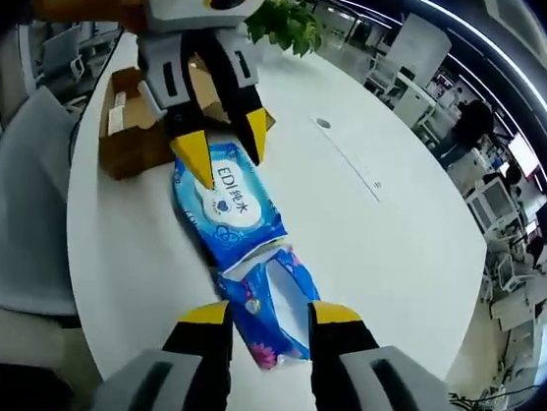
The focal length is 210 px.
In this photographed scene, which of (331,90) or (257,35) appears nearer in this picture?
(257,35)

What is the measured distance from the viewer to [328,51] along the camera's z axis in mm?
3772

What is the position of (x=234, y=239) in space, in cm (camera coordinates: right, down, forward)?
(-4.7, 4.1, 24.4)

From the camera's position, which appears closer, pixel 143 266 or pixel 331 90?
pixel 143 266

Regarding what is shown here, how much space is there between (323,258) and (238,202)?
5.90 inches

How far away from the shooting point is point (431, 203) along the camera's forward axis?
0.488 metres

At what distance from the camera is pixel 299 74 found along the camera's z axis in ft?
2.293

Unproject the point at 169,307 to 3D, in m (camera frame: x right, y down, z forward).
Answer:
(-0.125, 0.121, 0.203)

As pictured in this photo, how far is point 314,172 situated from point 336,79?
0.714 m

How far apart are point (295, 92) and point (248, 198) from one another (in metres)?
0.467

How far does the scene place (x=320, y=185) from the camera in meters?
0.377

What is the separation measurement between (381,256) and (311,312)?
293 mm

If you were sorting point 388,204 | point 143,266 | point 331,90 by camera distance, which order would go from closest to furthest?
point 143,266
point 388,204
point 331,90

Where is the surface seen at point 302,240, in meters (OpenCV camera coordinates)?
(0.044, 0.052, 0.304)

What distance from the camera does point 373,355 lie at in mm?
55

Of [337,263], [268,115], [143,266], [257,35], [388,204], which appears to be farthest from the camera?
[257,35]

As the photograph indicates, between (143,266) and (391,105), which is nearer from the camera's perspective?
(143,266)

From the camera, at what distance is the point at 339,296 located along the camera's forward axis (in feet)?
0.881

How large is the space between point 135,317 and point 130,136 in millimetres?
240

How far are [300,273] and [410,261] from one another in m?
0.277

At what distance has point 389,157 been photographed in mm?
529

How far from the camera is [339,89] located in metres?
0.725

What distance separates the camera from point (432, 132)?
212.1 cm
